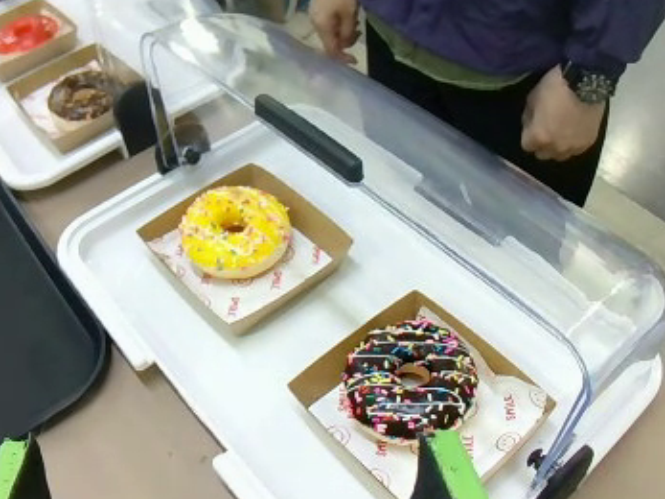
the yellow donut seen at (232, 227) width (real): 9.1 centimetres.
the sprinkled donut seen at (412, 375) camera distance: 45.8 centimetres.
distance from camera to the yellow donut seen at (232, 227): 58.8 centimetres.
